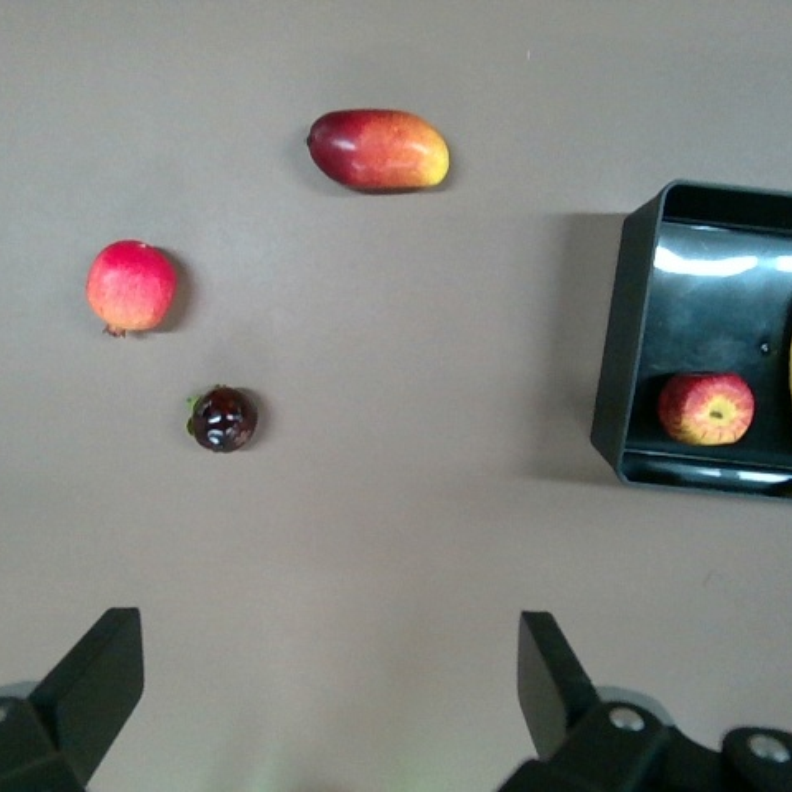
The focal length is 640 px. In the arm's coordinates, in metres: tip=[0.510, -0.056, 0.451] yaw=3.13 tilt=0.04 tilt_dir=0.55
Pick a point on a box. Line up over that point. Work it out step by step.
Box: at (629, 332)
Spot straight below the gripper: (374, 416)
Gap right in the image ~ 0.217 m
Gap up in the image ~ 0.077 m
Image right, in the arm's axes = (cos(yaw), sin(yaw)) = (cos(3.13), sin(3.13)) = (-1.000, 0.012)
Image up, in the arm's axes = (-sin(yaw), cos(yaw)) = (-0.012, -1.000)
Move = gap right * image right + gap up * image up = 0.217 * (-1.000, 0.012) + 0.077 * (-0.012, -1.000) = (-0.218, -0.074) m
New position = tip + move = (0.510, -0.056) + (-0.218, -0.074) = (0.292, -0.130) m
Length of the move = sqrt((-0.218)**2 + (-0.074)**2) = 0.230 m
Lined up to begin with (within 0.02 m)? 0.230 >= 0.02, so no
